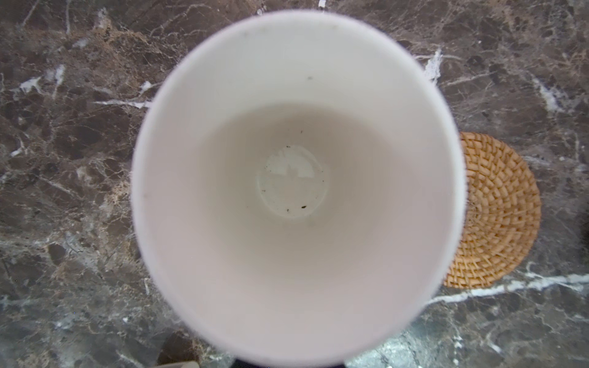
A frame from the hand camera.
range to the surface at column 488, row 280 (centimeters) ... 15
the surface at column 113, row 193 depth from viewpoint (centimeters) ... 17
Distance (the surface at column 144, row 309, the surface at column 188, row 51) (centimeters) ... 20
